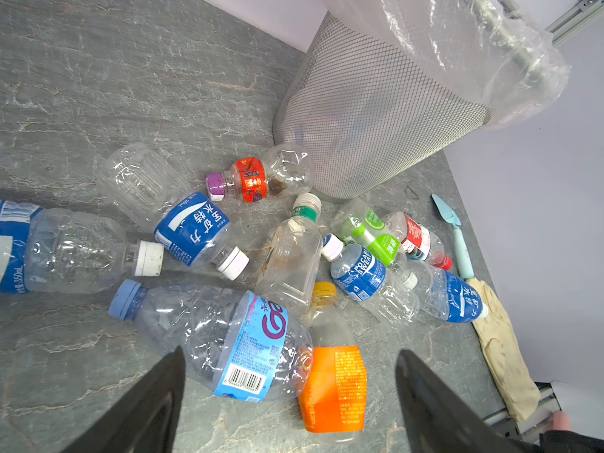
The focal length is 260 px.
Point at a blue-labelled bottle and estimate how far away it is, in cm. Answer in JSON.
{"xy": [139, 181], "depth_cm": 24.3}
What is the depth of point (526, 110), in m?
0.251
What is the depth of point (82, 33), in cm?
33.4
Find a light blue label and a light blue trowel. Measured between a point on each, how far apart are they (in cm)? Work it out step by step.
Light blue label: at (194, 221), depth ≈ 25.2 cm
Light blue trowel: at (449, 214), depth ≈ 59.3 cm
Offset across the image ≈ 47.3 cm
Depth offset = 59.3 − 25.2 = 34.1 cm
Distance = √(offset across the image² + depth offset²) = √(47.3² + 34.1²) = 58.3 cm
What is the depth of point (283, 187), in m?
0.357
